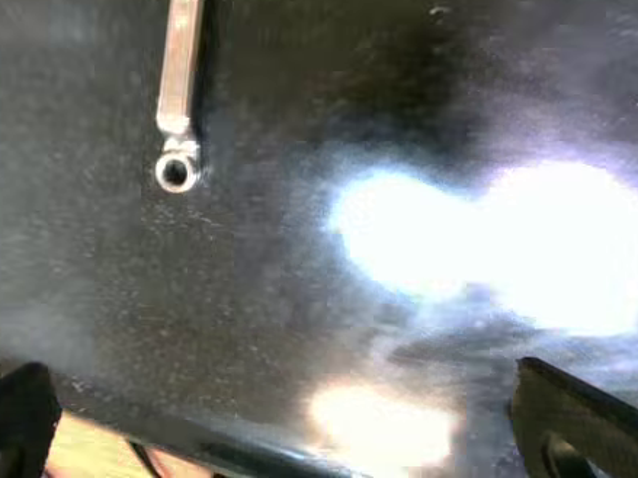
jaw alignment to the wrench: 0.048 metres left; 0.004 metres up.
